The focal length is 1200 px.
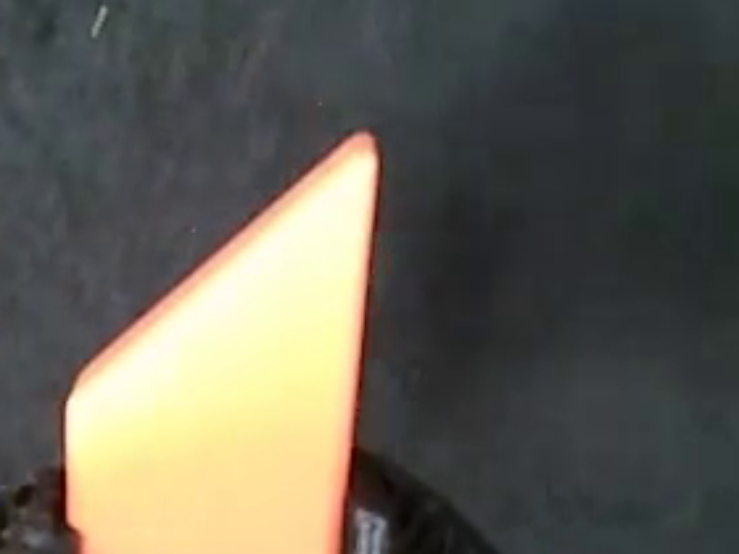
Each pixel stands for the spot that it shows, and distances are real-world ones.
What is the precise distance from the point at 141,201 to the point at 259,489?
2.08 inches

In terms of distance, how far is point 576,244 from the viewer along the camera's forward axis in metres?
0.161

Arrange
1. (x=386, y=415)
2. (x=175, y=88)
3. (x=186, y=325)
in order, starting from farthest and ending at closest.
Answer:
(x=386, y=415)
(x=175, y=88)
(x=186, y=325)

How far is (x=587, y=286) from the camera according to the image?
0.538 ft

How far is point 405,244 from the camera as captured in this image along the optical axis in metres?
0.160

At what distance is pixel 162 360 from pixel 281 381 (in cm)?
1.2

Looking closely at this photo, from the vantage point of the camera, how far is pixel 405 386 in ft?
0.566

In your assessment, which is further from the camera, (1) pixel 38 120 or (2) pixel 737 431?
(2) pixel 737 431

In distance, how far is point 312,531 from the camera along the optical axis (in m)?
0.121

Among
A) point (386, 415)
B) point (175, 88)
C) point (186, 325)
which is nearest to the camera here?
point (186, 325)

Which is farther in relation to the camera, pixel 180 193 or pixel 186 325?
pixel 180 193

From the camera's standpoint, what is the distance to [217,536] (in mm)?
122

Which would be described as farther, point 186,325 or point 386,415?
point 386,415

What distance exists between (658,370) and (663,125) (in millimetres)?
37

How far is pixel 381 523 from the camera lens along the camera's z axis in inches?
4.77

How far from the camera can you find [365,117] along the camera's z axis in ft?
0.496

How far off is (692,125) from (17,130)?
8.5 cm

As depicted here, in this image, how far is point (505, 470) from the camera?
18.1 centimetres

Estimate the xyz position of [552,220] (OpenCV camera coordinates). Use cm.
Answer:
(2.4, -0.7, 15.9)

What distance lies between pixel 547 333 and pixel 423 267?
20 millimetres

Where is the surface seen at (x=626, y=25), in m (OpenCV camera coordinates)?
(0.030, -0.029, 0.146)

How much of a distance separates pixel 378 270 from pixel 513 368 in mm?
25

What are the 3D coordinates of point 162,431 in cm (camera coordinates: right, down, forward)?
(-2.1, 1.5, 11.7)
